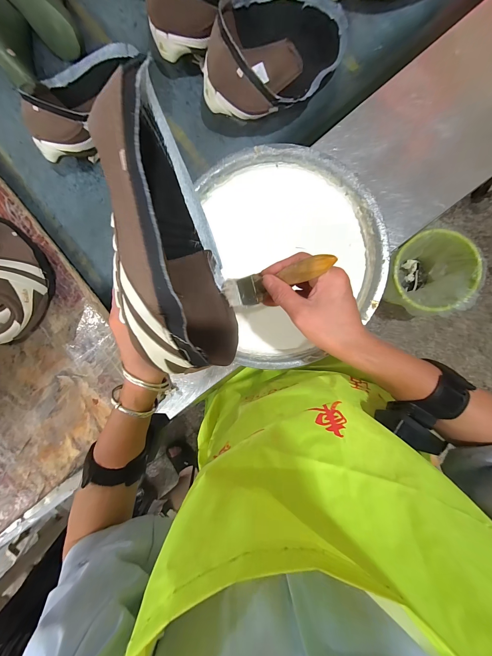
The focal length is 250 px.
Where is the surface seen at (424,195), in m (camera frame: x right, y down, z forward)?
(0.306, -0.226, 0.425)

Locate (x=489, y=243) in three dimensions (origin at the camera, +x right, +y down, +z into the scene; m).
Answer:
(1.014, -0.352, 1.034)

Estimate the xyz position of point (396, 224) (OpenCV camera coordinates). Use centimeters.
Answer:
(26.0, -17.8, 42.9)

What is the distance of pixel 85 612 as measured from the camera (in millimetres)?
180

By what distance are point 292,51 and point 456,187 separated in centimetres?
38.0

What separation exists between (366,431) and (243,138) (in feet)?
1.81

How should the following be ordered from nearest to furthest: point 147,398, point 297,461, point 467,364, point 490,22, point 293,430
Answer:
point 297,461, point 293,430, point 147,398, point 490,22, point 467,364

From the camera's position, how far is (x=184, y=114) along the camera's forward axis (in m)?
0.50

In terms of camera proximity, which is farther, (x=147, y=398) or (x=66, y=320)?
(x=66, y=320)

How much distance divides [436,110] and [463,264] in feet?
1.94

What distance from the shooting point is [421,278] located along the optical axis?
3.331 ft

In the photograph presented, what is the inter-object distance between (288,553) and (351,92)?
0.66 metres

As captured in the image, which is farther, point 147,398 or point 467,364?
point 467,364

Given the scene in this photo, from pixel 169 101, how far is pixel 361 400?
0.65 m

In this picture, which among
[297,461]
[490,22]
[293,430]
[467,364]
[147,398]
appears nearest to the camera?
[297,461]

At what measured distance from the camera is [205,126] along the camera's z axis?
497mm

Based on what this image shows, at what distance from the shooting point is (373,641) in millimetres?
117

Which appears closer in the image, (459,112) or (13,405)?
(459,112)

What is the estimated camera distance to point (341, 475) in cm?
17.0

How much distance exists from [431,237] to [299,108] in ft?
2.01

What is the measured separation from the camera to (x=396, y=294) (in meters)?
0.84

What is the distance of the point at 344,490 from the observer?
0.16 meters

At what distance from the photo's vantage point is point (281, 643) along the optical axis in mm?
124
